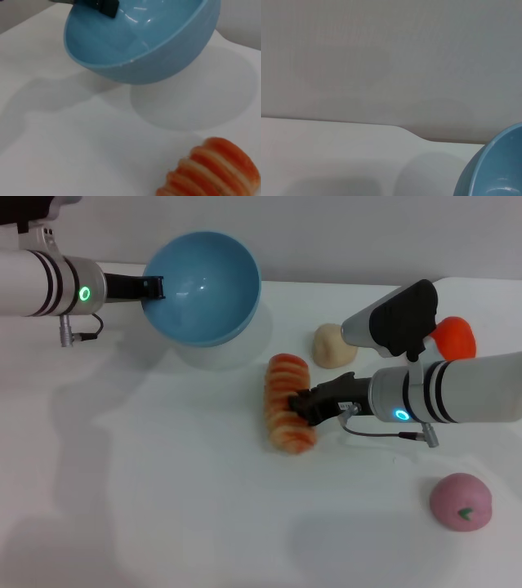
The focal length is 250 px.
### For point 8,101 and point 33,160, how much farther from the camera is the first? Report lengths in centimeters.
Roughly 8.1 centimetres farther from the camera.

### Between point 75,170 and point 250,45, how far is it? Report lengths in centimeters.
approx 30.1 centimetres

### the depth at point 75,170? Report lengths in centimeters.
The camera is 25.5 centimetres from point 75,170.

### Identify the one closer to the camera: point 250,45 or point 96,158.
Should be point 96,158.

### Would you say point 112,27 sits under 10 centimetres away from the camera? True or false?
false

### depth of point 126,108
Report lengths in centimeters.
I'd estimate 30.1 centimetres.

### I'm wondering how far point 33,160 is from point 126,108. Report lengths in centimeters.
About 11.9 centimetres, straight-line.

